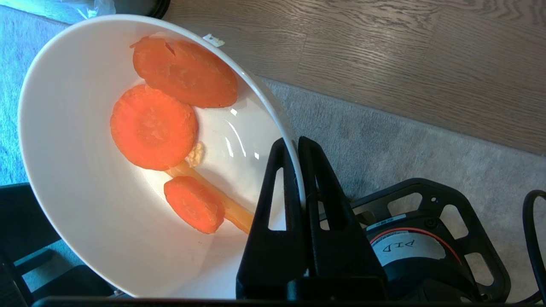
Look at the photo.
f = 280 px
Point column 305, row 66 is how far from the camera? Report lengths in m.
0.747
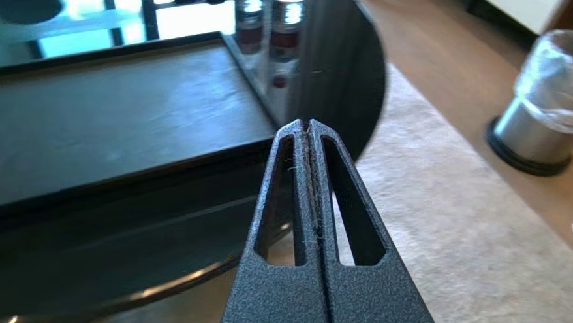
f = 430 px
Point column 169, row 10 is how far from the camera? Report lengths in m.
0.682
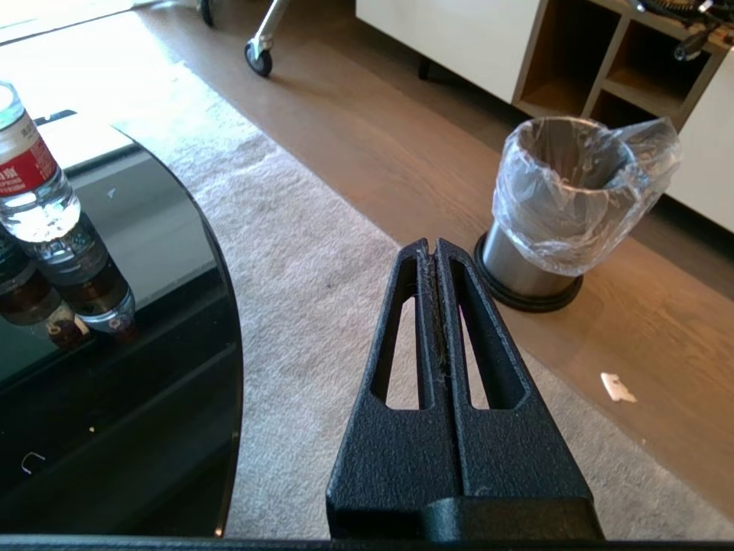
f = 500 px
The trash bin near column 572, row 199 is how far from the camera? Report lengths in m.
0.743
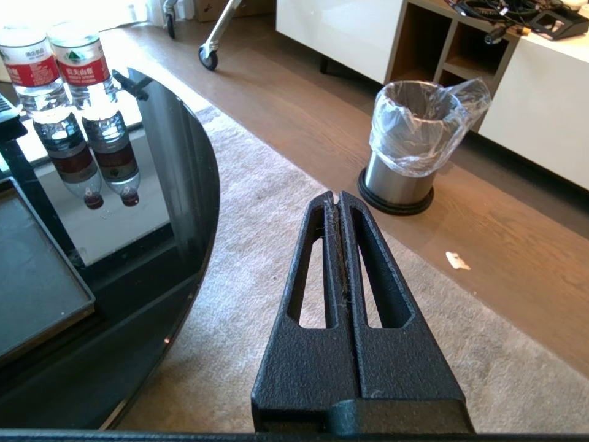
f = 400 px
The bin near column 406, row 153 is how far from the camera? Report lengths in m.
0.972
